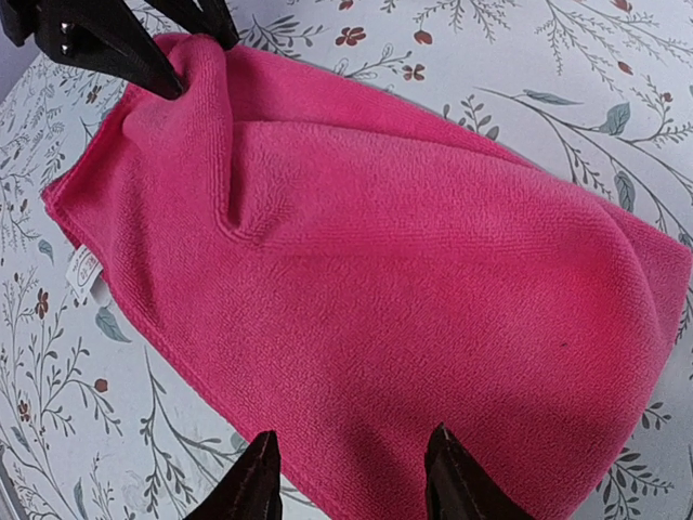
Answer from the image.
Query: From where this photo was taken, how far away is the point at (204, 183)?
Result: 135mm
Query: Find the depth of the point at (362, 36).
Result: 174mm
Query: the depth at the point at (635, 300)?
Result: 93mm
